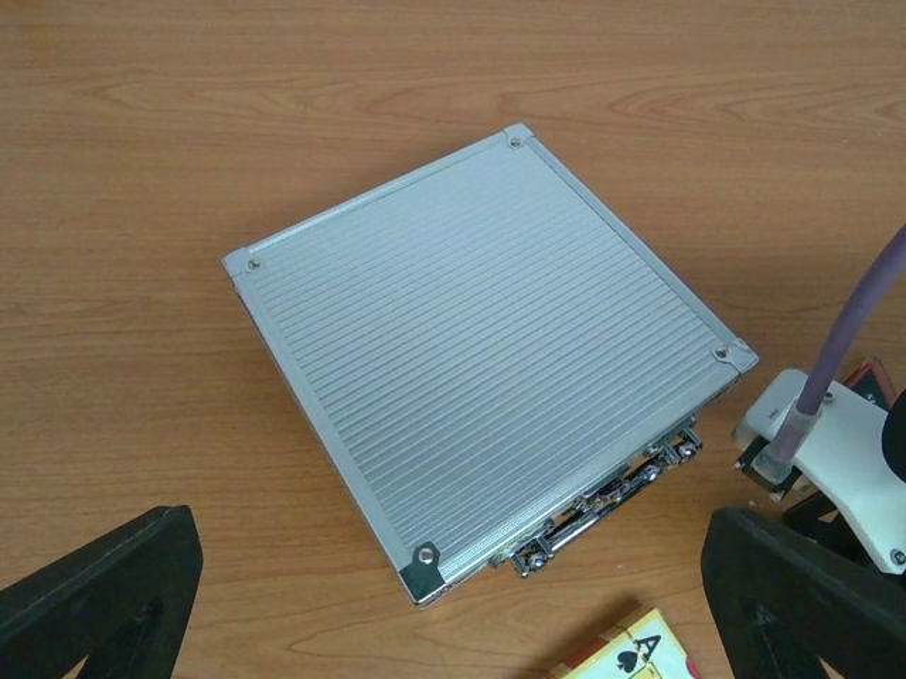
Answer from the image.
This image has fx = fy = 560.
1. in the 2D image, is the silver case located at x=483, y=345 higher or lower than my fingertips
Higher.
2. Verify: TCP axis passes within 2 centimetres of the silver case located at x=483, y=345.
No.
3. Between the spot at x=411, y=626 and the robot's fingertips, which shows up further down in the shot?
The spot at x=411, y=626.
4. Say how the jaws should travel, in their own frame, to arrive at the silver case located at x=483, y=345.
Right: 1.6 centimetres, down: 4.7 centimetres, forward: 18.0 centimetres.
